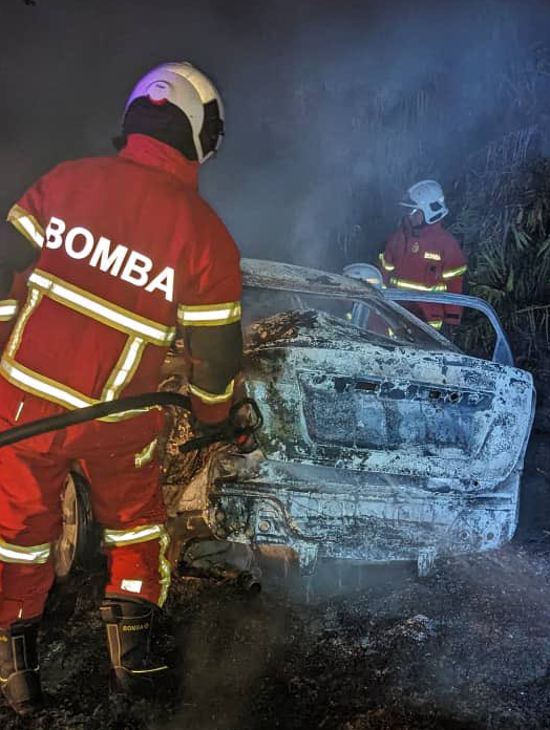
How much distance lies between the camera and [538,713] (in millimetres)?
2455

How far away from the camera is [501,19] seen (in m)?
6.91

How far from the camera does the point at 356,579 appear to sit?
10.7 ft

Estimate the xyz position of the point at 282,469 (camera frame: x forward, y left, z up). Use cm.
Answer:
(277, -3, -43)

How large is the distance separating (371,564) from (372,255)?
724 centimetres

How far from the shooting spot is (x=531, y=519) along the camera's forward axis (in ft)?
14.4

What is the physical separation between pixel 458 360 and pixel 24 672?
2059 mm

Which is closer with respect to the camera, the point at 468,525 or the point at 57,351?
the point at 57,351

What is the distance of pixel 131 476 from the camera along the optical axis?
2.33 m

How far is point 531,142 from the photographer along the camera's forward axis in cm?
690

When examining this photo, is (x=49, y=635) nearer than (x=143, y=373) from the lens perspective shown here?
No

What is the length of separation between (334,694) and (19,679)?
112cm

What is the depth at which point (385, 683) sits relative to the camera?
2581 mm

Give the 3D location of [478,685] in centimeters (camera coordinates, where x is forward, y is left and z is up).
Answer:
(259, -76, -121)

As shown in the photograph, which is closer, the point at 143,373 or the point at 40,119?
the point at 143,373

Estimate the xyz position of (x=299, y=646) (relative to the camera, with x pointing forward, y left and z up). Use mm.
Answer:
(2766, -98, -1154)

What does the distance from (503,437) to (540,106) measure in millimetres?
4953

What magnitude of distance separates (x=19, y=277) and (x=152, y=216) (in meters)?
0.59

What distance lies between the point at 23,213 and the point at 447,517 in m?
2.11

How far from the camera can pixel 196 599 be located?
304 centimetres

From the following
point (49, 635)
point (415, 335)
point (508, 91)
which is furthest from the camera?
point (508, 91)

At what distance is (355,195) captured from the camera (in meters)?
9.79

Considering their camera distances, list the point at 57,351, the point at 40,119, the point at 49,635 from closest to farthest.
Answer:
the point at 57,351 < the point at 49,635 < the point at 40,119
